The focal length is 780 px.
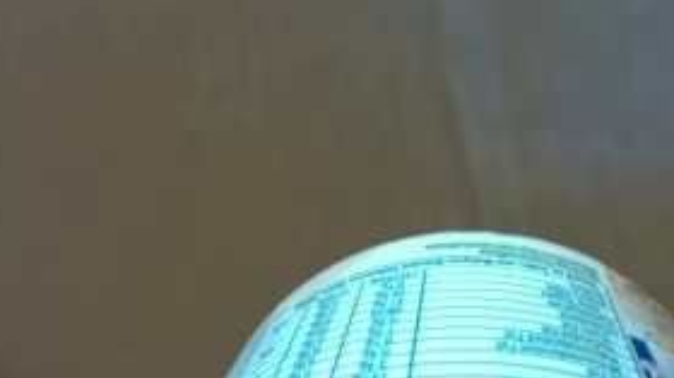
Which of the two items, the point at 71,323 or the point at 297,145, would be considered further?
the point at 71,323

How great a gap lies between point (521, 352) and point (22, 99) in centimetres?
28.8

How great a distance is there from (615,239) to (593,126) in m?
0.033

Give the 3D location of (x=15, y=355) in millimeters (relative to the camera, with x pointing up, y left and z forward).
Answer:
(-82, 154, 407)

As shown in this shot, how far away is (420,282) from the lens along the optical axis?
8.9 centimetres

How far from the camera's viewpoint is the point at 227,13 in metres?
0.252

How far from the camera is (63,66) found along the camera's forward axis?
303mm

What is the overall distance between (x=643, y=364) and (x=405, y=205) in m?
0.168

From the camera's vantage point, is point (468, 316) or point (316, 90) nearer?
point (468, 316)

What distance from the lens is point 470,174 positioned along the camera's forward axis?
0.744 ft

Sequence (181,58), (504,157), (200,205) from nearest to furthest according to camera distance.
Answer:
(504,157) < (181,58) < (200,205)

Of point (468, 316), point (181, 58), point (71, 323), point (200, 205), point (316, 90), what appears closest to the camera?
point (468, 316)

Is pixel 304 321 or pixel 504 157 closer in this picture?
pixel 304 321

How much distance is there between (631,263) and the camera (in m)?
0.211

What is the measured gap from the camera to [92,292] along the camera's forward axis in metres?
0.350

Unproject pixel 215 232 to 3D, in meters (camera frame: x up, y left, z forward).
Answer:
(-0.016, 0.042, 0.292)

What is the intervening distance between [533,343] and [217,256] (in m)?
0.229

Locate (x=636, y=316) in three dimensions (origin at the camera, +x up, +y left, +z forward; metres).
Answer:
(-0.015, -0.035, 0.087)

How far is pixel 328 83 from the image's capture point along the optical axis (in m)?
0.242

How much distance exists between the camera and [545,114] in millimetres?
209

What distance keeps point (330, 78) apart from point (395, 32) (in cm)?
2.7

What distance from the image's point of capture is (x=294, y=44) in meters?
0.243
